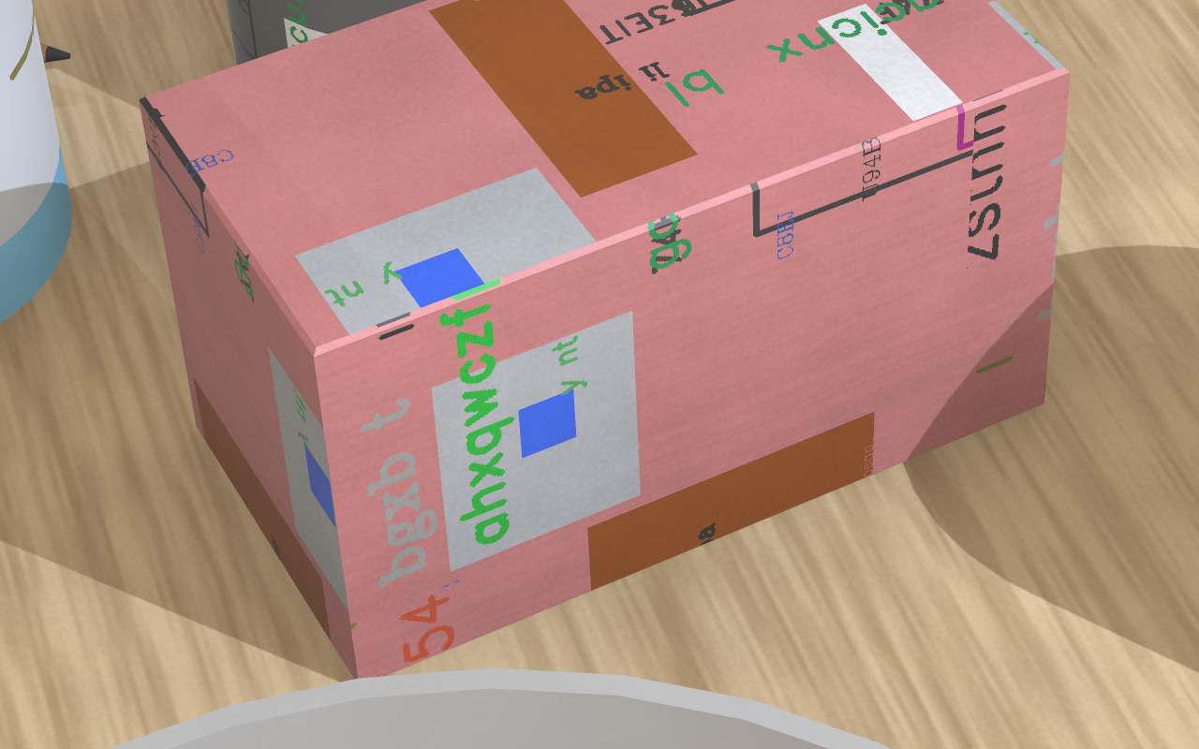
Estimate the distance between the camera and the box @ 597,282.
Approx. 45.2 cm
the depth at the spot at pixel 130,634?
Approx. 49.2 cm
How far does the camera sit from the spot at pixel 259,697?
Approx. 48.2 cm
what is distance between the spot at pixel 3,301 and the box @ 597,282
Approx. 13.5 cm
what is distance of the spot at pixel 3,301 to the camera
Approx. 54.2 cm
